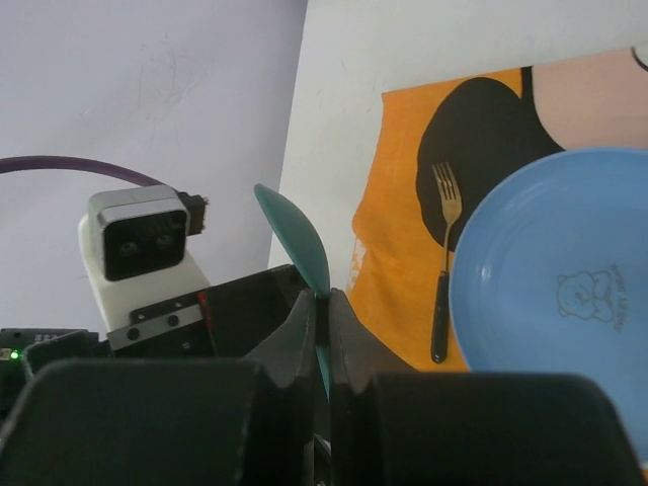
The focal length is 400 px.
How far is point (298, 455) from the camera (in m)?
0.061
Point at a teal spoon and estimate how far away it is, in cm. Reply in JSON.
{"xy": [296, 232], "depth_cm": 13.6}
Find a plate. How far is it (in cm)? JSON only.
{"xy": [550, 277], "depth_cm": 29.0}
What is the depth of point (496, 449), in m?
0.029
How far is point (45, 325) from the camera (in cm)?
66.9
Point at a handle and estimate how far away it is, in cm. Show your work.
Position in the image: (441, 313)
Edge pixels: (438, 363), (444, 272)
Size in pixels = sqrt((444 - 438)**2 + (363 - 272)**2) = 91 px
Physical size ~ 8.7 cm
Depth = focal length * physical size / size in pixels = 400 * 8.7 / 91 = 38.2 cm
